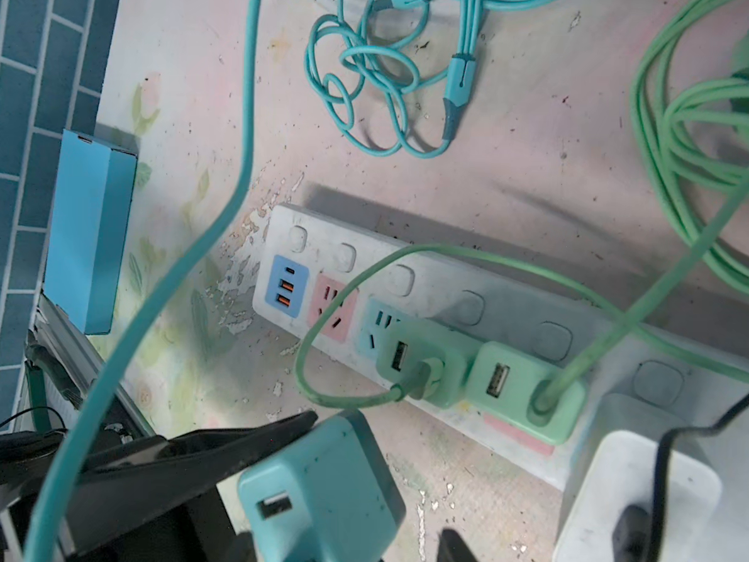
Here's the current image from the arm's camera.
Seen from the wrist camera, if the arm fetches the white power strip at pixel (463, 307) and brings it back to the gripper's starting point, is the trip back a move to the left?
yes

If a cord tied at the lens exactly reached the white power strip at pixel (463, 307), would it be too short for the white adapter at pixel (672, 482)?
no

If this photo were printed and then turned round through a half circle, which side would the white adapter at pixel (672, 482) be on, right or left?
left

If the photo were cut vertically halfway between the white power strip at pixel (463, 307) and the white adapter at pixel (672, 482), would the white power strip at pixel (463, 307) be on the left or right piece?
left

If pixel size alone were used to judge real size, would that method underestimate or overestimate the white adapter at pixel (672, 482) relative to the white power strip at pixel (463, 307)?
overestimate

